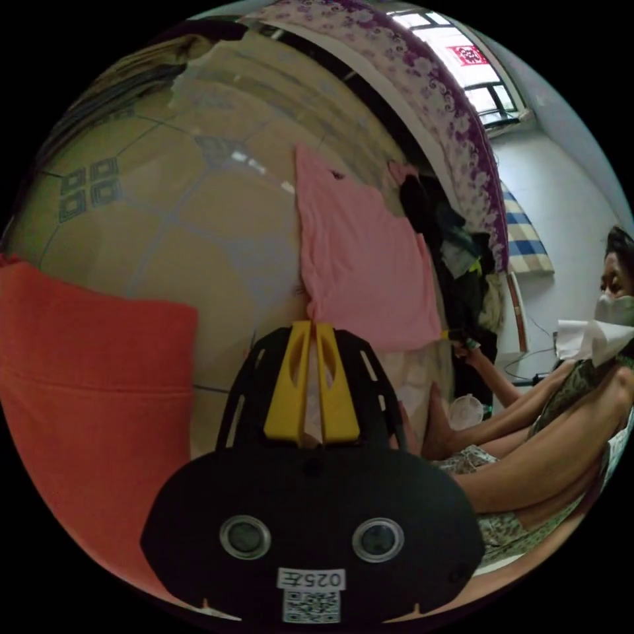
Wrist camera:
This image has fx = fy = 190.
Q: depth from camera for the surface at column 434, row 261
Roughly is fine. Reply in plain English.
A: Around 35 inches.
Q: What's the camera's distance to the surface at column 314, row 171? Roughly is fine. Reply in plain English.
A: Roughly 11 inches.
Q: The surface at column 164, row 299: more than 2.2 inches from the lens or not? True or false?
A: true
